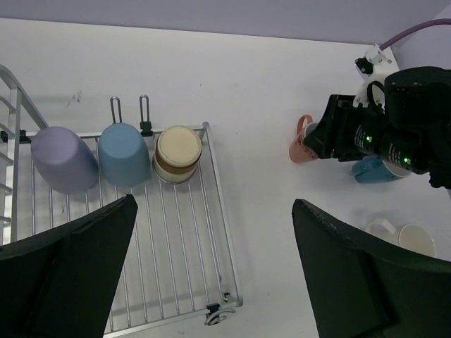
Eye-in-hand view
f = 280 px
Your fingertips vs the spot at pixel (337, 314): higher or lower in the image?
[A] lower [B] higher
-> [B]
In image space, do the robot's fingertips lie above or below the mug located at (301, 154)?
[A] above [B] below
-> [B]
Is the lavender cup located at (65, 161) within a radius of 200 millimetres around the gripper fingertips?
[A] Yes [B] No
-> [B]
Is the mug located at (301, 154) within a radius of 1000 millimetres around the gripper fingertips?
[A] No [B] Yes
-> [B]
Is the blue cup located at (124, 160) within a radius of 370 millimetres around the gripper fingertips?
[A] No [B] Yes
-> [B]
